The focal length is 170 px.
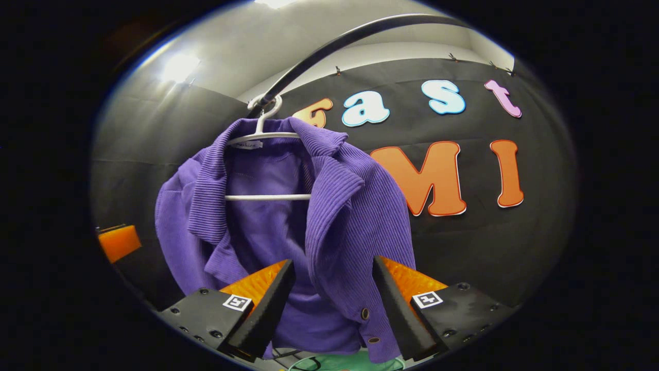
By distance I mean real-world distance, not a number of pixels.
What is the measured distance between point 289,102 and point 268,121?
114.4 cm

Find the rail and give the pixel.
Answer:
[330,46]

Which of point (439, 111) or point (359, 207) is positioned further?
point (439, 111)

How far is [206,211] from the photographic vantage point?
172 mm

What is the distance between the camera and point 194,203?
16.6 cm

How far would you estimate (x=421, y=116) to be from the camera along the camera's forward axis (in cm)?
60.2

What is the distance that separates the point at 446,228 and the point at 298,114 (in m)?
1.165

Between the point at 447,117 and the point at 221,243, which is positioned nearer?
the point at 221,243

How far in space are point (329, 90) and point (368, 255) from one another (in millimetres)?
1140

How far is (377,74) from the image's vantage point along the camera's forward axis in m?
0.764

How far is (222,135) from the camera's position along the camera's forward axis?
0.194m

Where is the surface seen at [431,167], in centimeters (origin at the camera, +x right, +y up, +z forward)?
(39.7, 9.8, 56.3)

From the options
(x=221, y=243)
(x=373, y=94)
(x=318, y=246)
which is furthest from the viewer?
(x=373, y=94)

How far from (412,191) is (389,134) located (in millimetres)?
312

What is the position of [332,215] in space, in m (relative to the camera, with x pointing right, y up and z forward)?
(0.002, -0.025, 0.136)

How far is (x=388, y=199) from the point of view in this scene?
204 mm

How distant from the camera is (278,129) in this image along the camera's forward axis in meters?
0.248

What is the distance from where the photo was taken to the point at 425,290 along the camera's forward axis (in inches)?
2.95
